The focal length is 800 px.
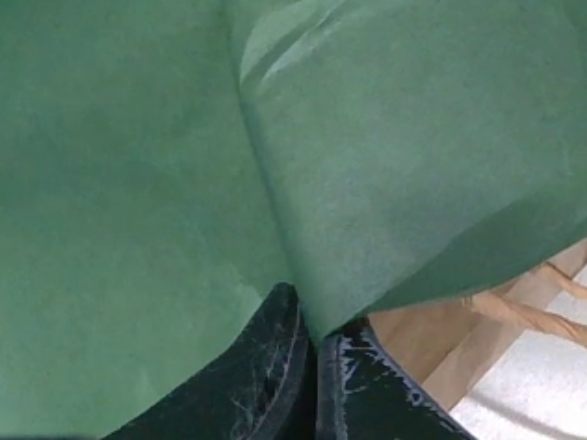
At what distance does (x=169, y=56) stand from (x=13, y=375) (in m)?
0.081

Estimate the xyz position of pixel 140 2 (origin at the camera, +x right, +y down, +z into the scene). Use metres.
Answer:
(-0.034, -0.048, 0.177)

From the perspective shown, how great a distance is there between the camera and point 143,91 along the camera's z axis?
17.7 centimetres

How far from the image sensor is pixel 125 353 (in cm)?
18.2

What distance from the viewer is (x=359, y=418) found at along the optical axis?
87 millimetres

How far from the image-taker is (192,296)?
176 mm

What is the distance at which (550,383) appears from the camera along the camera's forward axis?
1.030ft

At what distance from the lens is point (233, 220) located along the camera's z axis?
0.571ft

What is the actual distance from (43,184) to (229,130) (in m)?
0.045

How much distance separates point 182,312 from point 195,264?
0.035ft

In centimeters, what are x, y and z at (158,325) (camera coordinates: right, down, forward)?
(-2.9, 2.3, 17.9)

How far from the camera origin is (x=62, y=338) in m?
0.185

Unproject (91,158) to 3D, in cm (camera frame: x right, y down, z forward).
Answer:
(-4.5, -1.4, 18.2)

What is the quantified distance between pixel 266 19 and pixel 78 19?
0.148ft

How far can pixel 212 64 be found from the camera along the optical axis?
0.173 metres

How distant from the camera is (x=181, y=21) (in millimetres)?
175
